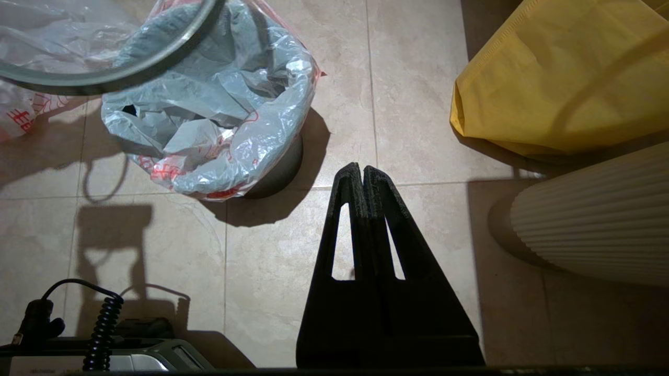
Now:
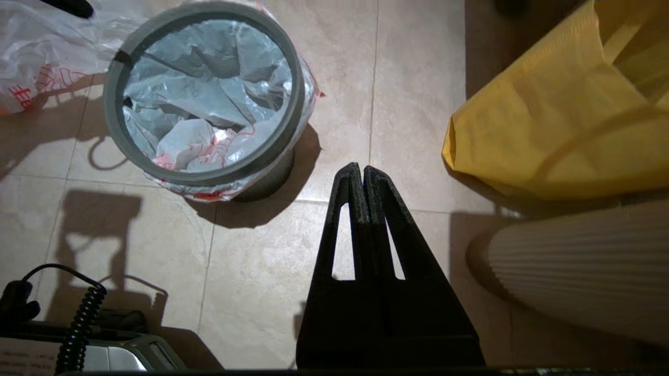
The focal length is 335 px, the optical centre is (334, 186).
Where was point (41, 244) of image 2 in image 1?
[61, 263]
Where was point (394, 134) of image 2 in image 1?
[397, 108]
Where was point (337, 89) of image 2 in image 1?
[333, 69]
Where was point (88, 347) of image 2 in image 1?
[111, 356]
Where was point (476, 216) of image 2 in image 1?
[494, 182]
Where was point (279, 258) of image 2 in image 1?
[296, 249]
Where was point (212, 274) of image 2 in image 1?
[231, 273]
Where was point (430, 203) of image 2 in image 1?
[443, 175]
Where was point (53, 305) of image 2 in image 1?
[81, 321]
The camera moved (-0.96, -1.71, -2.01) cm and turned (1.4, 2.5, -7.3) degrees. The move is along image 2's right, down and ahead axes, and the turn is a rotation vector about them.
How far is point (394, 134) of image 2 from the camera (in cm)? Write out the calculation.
Match in image 1: (397, 108)
Lens distortion: small
With the camera's turn undone = (397, 108) rotated by (-1.4, -2.5, 7.3) degrees = (390, 125)
Shift in y = 125 - 134 = -9 px, too small to triangulate
Depth ≈ 72.9 cm
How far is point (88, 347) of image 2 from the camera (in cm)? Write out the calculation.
Match in image 1: (111, 356)
Lens distortion: small
With the camera's turn undone = (111, 356) rotated by (-1.4, -2.5, 7.3) degrees = (65, 340)
Shift in x = 65 - 88 = -23 px
Pixels from centre = 65 - 334 = -269 px
Depth = (focal length · move right - pixels from centre · move ahead) / shift = (335 · (-0.96) - (-269) · (-2.01)) / (-23) = (-321.6 - 540.69) / (-23) = -862.29 / (-23) = 37.5 cm
